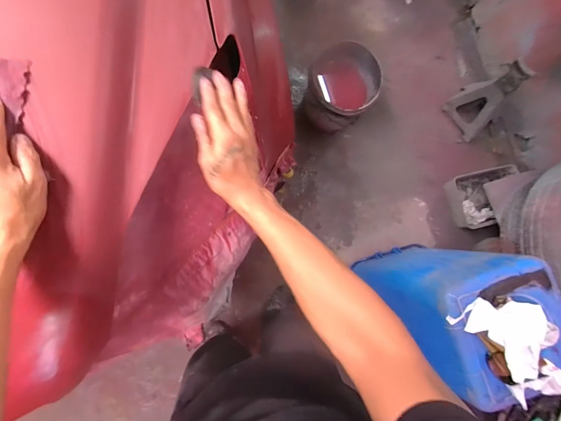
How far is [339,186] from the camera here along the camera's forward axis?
148.5 cm

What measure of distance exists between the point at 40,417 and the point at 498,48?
258.7 cm

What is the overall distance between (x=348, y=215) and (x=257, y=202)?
114.0cm

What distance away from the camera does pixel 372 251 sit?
139.6 centimetres

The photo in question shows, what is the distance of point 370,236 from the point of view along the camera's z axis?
55.61 inches

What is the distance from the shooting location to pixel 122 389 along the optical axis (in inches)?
47.12

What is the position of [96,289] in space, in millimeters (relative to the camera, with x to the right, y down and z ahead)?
(-271, 117, 432)

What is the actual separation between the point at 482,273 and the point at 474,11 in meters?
1.490

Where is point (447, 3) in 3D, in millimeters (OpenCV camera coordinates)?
(902, -1116, 1644)

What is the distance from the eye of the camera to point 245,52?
522 millimetres

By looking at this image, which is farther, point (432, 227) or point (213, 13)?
point (432, 227)

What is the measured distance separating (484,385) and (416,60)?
168.8cm

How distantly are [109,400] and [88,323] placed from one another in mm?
1042

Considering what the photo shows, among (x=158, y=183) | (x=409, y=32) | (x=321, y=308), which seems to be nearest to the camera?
(x=321, y=308)

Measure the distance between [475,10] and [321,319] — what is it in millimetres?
1924

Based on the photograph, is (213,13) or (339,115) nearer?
(213,13)

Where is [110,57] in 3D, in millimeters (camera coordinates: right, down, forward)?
(-236, -212, 409)

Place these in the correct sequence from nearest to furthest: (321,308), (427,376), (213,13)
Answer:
(427,376), (321,308), (213,13)

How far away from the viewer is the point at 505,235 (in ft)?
3.640

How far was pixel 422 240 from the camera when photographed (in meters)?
1.438

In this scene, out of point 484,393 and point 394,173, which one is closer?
point 484,393

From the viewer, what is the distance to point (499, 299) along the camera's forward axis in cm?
80.4

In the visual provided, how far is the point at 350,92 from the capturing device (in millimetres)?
1358
